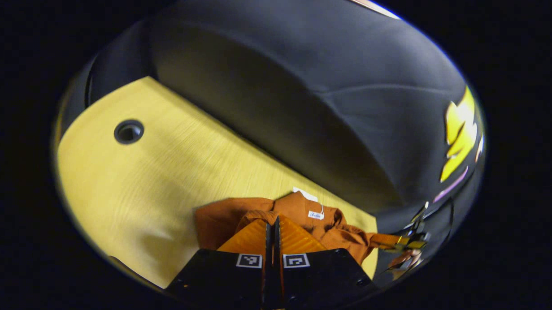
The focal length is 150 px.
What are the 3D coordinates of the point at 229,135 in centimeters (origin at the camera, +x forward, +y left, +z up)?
(29.8, 10.0, 4.8)

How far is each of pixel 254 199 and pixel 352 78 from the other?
0.807 feet

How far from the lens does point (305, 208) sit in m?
0.279

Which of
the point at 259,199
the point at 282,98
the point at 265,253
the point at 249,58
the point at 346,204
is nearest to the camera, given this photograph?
the point at 265,253

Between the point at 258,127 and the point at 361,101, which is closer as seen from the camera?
the point at 361,101

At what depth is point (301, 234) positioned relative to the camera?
0.099 meters

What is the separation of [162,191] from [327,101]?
10.40 inches

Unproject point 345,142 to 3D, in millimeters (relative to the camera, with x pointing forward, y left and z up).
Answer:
(214, -114, 24)

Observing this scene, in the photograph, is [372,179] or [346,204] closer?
[372,179]

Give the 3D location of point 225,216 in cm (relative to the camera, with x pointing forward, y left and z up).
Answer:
(18.1, 7.3, -10.1)

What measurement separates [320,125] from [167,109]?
289mm

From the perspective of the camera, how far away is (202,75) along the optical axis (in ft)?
0.558

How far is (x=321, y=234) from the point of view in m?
0.249

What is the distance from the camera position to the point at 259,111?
8.32 inches

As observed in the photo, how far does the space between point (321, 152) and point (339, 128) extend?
0.229 ft

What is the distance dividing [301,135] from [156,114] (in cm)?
28.1

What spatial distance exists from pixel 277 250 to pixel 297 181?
272 millimetres

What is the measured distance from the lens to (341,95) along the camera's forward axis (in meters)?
0.152

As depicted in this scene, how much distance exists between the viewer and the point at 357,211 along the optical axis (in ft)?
1.497

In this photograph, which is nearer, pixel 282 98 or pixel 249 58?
pixel 249 58

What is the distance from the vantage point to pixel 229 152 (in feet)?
0.896

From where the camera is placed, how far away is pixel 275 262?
65 mm

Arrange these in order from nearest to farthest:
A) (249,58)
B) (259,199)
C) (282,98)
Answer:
(249,58) → (282,98) → (259,199)
